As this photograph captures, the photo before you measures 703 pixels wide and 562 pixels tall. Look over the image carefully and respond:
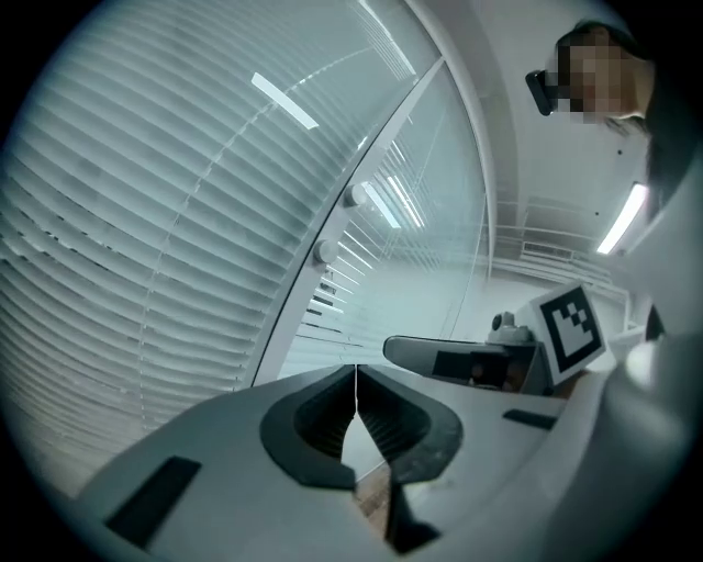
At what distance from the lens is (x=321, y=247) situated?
24.8cm

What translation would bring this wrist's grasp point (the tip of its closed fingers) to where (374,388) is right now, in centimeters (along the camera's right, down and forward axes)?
(0.3, 0.4, -3.0)

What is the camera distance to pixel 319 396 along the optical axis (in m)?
0.07

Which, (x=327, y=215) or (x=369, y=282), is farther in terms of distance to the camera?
(x=369, y=282)

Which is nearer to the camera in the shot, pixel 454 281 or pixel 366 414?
pixel 366 414

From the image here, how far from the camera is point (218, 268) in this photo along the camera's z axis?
0.18m

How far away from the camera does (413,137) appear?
401mm

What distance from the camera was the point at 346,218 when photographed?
0.890 ft

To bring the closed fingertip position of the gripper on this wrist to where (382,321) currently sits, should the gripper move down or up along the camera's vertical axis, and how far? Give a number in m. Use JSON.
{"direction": "down", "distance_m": 0.057}

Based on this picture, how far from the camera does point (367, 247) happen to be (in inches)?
13.63

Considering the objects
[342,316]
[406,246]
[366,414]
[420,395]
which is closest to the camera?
[420,395]

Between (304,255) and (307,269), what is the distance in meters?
0.02

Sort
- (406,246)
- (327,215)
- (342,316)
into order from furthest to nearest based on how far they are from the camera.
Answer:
(406,246) → (342,316) → (327,215)

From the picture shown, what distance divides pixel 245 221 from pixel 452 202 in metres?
0.88

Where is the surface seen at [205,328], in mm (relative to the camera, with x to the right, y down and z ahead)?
(-198, 64, 176)

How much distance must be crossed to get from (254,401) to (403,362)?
0.364 feet

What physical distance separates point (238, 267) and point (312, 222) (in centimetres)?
12.9

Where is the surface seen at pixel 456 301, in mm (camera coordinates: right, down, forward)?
(743, 142, 1074)

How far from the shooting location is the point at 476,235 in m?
1.29

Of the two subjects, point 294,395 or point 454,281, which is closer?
point 294,395

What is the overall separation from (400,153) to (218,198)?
43.2 cm

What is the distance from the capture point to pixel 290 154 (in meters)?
0.20

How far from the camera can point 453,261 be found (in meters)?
0.85

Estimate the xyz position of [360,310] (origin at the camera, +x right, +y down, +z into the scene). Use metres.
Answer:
(0.018, 0.065, 0.372)

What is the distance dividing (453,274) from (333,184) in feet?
2.93

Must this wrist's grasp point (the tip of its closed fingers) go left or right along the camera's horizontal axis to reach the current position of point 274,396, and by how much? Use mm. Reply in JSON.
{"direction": "left", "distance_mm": 41}

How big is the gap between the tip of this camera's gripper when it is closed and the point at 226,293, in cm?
19.8
